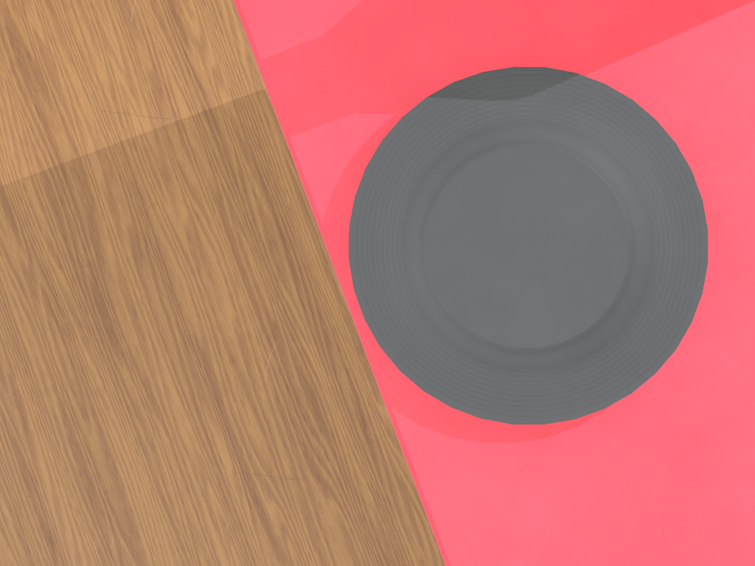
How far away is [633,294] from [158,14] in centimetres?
92.9

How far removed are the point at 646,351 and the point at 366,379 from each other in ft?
2.787

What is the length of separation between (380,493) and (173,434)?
0.546ft

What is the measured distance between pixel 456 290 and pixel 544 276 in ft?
0.148

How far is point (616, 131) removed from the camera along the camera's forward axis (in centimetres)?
156.6

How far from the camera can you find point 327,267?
2.398 meters

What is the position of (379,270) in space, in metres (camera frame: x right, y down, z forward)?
(0.001, -0.006, 1.558)

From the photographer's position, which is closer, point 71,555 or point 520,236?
point 520,236

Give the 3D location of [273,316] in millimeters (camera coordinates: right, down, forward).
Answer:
(-81, 26, 2395)

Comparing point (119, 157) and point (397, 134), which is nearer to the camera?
point (397, 134)

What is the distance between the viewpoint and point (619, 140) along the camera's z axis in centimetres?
156.6

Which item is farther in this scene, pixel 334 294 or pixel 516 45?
pixel 334 294

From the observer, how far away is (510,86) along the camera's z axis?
156.6cm

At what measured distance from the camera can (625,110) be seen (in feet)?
5.133

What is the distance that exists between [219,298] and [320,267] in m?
0.082

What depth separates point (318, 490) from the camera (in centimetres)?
238.3

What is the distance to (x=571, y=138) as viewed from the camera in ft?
5.150

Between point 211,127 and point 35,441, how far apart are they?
28.0cm

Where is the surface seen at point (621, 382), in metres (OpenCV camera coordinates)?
(0.123, 0.050, 1.553)

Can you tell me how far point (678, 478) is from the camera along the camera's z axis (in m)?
1.562

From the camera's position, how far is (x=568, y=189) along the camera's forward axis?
1571mm
